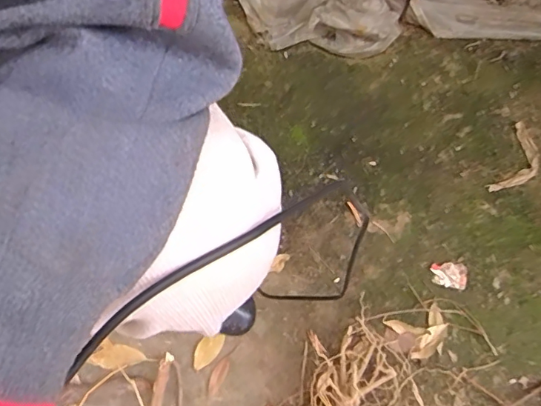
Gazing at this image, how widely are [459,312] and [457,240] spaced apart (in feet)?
0.326

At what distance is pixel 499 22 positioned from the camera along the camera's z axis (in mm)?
787

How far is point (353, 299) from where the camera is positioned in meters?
0.689

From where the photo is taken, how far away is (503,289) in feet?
2.270

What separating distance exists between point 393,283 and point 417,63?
0.339 m

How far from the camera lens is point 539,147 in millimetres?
742

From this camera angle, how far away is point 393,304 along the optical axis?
0.689 m

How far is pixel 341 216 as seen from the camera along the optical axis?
0.723 meters

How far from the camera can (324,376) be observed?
585 millimetres

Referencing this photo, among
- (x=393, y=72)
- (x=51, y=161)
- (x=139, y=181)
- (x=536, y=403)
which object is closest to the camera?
(x=51, y=161)

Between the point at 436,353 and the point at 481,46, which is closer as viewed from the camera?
the point at 436,353

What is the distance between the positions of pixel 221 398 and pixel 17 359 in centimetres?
53.1

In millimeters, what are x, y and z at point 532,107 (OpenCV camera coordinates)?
(394, -143, 763)

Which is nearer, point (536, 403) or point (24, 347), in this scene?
point (24, 347)

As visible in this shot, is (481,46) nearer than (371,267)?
No

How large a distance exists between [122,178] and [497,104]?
0.730 meters

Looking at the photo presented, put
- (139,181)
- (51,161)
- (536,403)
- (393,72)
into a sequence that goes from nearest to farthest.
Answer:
(51,161) < (139,181) < (536,403) < (393,72)

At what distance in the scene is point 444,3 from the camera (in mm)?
782

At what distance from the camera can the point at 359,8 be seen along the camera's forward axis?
0.731 m

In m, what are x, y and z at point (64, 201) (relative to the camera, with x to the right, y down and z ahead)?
(-0.061, -0.001, 0.150)

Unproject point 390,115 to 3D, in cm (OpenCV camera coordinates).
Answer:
(17.8, -12.9, 75.4)

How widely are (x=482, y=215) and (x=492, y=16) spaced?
1.045 ft

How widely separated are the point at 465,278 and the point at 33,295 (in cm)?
63.8
